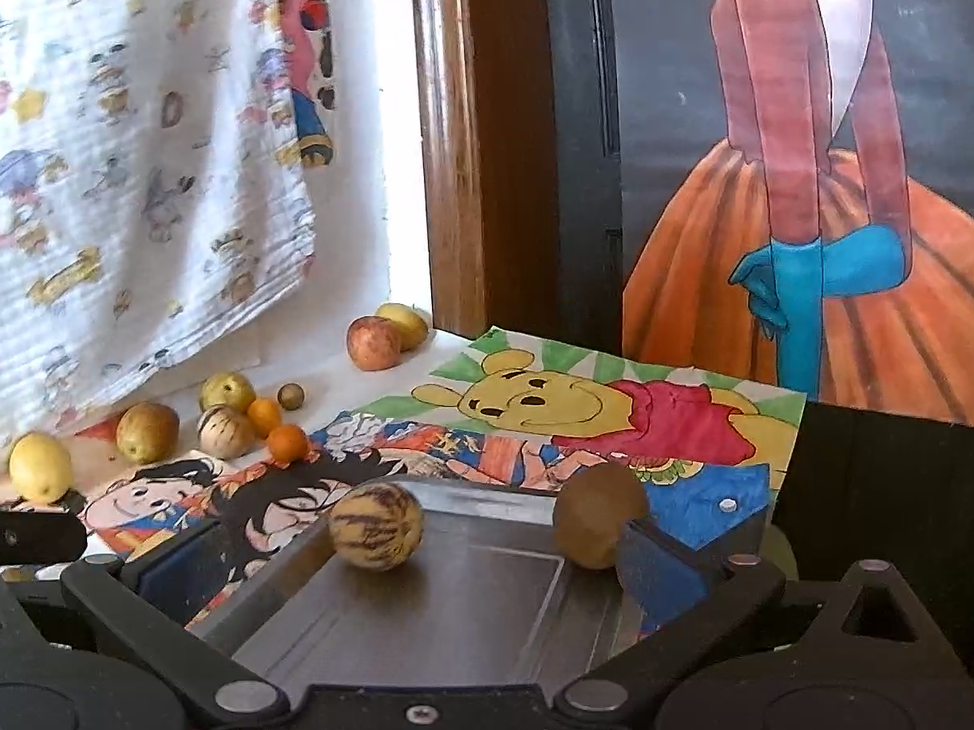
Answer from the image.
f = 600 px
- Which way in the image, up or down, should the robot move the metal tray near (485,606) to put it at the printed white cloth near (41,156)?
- Up.
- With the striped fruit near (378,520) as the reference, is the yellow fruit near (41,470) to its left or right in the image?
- Left.
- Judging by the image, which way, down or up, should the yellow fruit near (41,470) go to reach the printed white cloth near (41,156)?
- Up.
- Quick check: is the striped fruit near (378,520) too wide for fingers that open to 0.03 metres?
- Yes.
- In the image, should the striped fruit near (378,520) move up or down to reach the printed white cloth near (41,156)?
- Up.
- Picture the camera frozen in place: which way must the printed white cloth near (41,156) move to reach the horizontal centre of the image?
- Right.
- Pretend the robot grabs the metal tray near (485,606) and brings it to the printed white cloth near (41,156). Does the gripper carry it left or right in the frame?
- Left.
